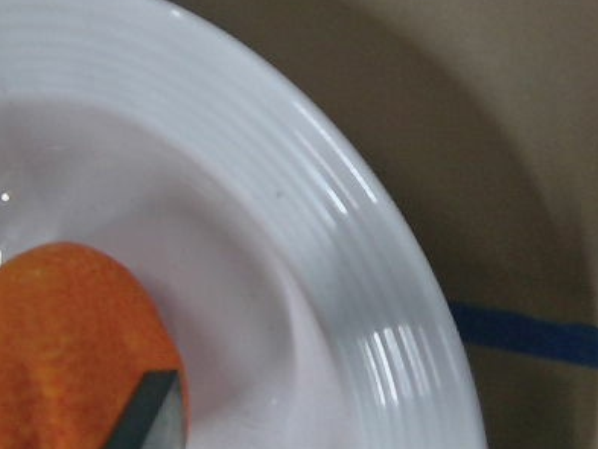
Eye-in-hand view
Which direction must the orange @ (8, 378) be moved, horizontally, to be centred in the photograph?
Right.
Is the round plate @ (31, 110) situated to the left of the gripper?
Yes.
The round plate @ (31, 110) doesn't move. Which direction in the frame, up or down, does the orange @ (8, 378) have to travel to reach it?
Up.
